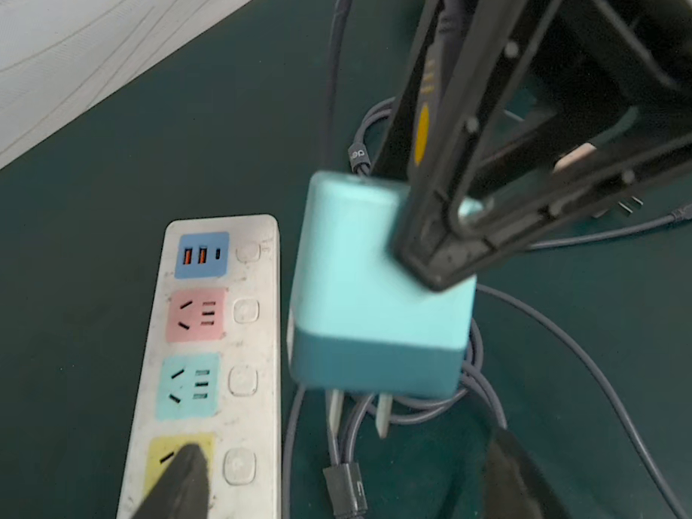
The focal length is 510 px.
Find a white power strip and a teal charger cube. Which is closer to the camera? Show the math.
White power strip: at (208, 399), depth ≈ 28.0 cm
Teal charger cube: at (374, 330), depth ≈ 10.2 cm
Comparison: 10.2 < 28.0
Closer: teal charger cube
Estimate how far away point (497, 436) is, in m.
0.093
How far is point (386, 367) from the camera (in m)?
0.104
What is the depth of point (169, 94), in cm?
50.2
